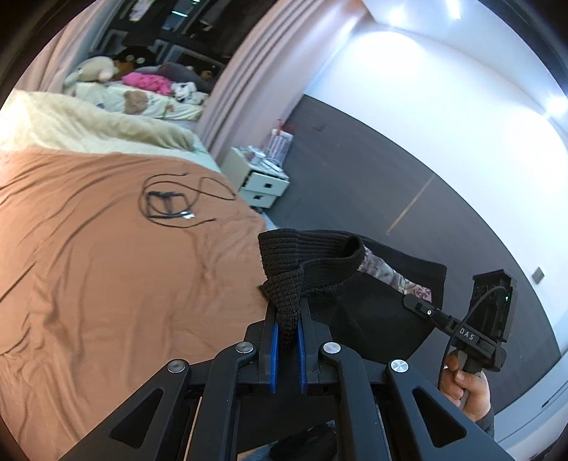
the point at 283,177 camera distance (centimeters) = 172.7
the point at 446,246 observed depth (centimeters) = 104.1
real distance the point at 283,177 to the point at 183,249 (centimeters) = 127.6
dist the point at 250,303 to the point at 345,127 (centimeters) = 143.2
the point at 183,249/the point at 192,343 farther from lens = point at 183,249
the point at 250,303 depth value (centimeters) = 55.2
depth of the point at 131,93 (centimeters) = 95.7
